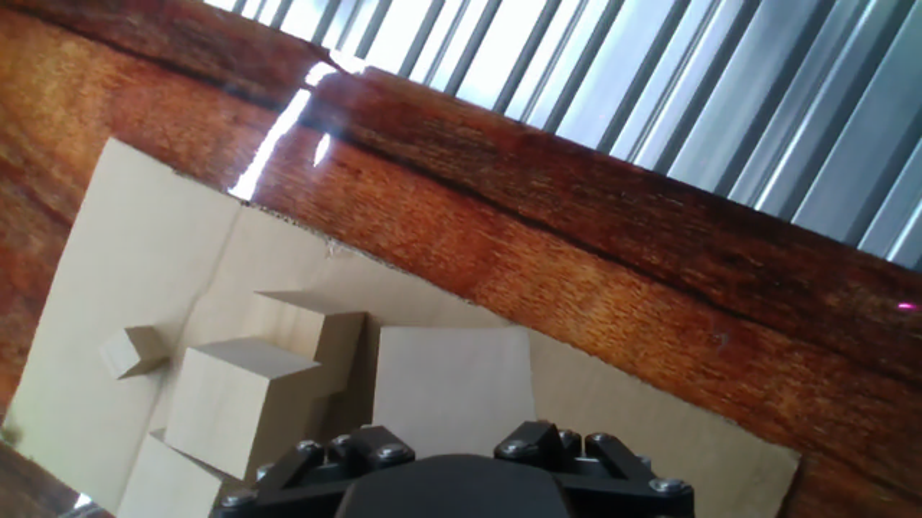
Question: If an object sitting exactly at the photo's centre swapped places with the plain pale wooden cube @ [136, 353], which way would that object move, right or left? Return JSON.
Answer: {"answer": "left"}

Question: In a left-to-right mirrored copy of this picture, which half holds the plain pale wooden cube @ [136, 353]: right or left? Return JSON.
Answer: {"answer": "right"}

